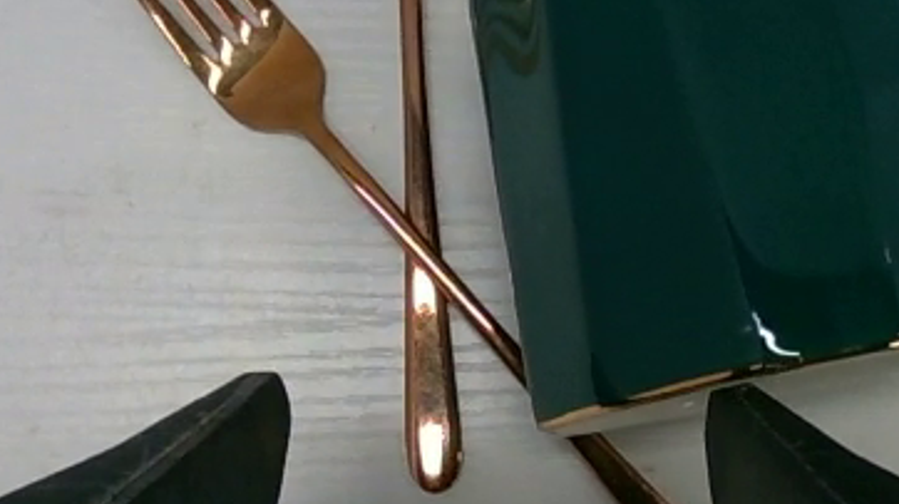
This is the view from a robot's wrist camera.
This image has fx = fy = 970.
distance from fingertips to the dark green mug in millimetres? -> About 60 millimeters
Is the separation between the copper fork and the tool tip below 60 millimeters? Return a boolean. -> False
